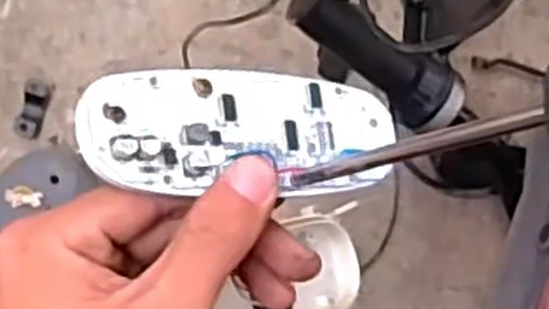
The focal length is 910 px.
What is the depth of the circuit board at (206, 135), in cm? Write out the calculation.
Edges: (73, 133), (396, 133)
Physical span ≈ 10.5 cm
Span in pixels = 396 - 73 = 323 px
Depth = focal length × physical span / span in pixels = 910 × 10.5 / 323 = 29.6 cm
